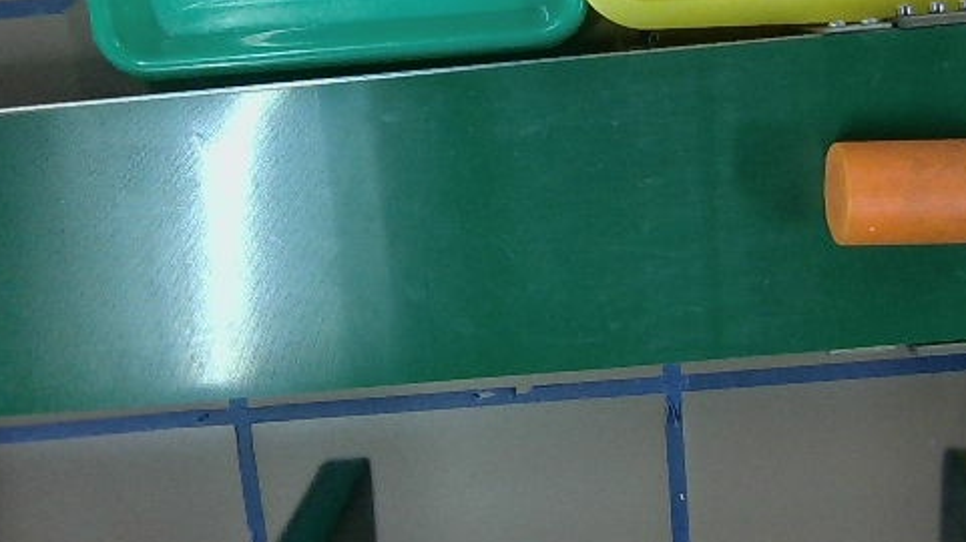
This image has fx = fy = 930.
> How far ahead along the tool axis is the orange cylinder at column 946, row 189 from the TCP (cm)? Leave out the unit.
24.2
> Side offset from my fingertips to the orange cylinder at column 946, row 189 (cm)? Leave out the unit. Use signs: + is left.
-14.3
